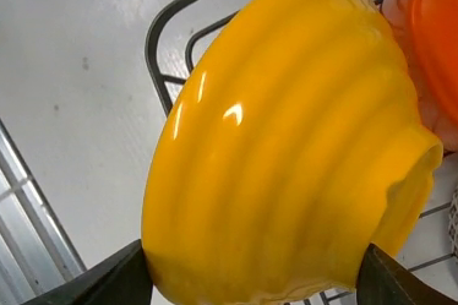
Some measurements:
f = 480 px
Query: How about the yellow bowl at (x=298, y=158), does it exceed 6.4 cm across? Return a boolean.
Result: true
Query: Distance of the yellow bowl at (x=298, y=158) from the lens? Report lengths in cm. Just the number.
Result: 12.5
